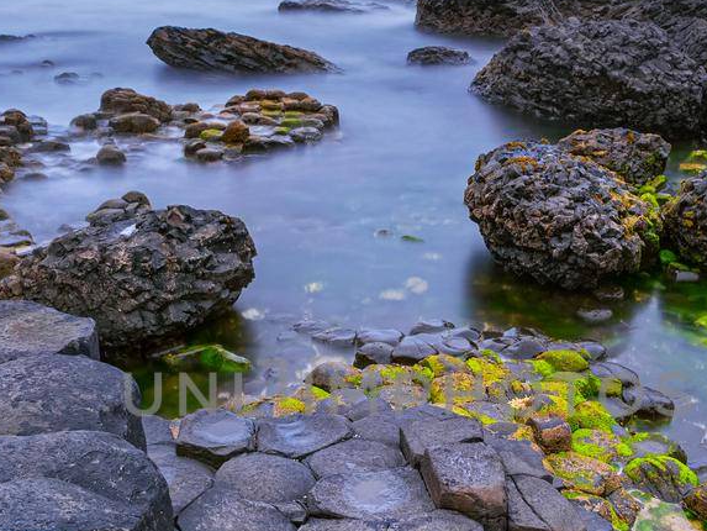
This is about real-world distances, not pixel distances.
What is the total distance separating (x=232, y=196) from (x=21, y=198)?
105 inches

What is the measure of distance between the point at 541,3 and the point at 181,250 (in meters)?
16.9

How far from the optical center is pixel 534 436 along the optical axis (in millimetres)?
5281

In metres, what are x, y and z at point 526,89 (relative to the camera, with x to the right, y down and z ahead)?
(3.01, -2.92, 14.76)

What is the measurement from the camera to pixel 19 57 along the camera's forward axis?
67.1 ft

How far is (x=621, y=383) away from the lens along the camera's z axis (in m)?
6.32

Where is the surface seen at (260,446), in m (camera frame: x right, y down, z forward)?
(-0.51, 1.02, 4.58)

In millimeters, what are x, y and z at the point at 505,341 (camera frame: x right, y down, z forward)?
(1351, 690, 7269)

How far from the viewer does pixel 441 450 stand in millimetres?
3991

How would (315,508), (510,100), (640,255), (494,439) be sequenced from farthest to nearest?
(510,100)
(640,255)
(494,439)
(315,508)

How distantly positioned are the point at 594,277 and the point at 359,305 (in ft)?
7.59

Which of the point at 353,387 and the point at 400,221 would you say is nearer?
the point at 353,387

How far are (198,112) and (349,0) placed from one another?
14639 millimetres

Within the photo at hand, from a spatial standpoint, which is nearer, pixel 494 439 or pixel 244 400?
pixel 494 439

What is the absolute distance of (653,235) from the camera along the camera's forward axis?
28.5 ft

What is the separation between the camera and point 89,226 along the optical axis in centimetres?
784

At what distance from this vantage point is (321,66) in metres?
18.7

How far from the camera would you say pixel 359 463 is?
4288 mm

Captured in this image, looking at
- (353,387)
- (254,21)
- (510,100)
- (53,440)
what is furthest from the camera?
(254,21)

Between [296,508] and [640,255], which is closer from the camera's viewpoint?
[296,508]

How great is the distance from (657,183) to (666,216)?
1.87 m

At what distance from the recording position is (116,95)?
15.3 metres

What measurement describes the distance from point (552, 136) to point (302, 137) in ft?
13.3
